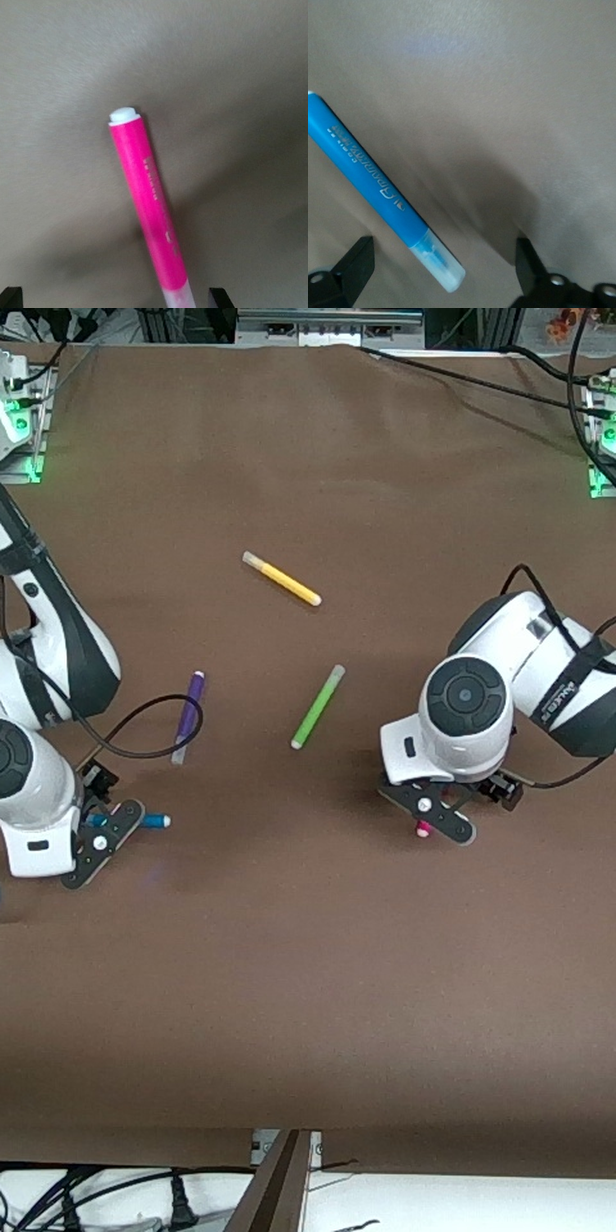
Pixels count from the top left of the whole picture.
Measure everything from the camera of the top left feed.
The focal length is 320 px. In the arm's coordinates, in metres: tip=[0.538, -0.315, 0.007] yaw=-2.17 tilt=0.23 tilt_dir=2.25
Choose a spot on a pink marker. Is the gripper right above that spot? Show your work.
Pink marker: at (155, 222)
Going straight down, the gripper lands at: (118, 284)
Offset right in the image ≈ 0.021 m
Offset up in the image ≈ 0.042 m
Image right, in the arm's axes = (cos(yaw), sin(yaw)) = (cos(-2.17), sin(-2.17)) = (-0.564, -0.826)
Image up, in the arm's axes = (-sin(yaw), cos(yaw)) = (0.826, -0.564)
Move = offset right × image right + offset up × image up = 0.021 × (-0.564, -0.826) + 0.042 × (0.826, -0.564) = (0.023, -0.041) m
Target = tip + move = (0.538, -0.315) + (0.023, -0.041) = (0.561, -0.356) m
Distance to move = √(0.023² + (-0.041)²) = 0.047 m
Lined up (within 0.02 m)? 0.047 ≥ 0.02, so no
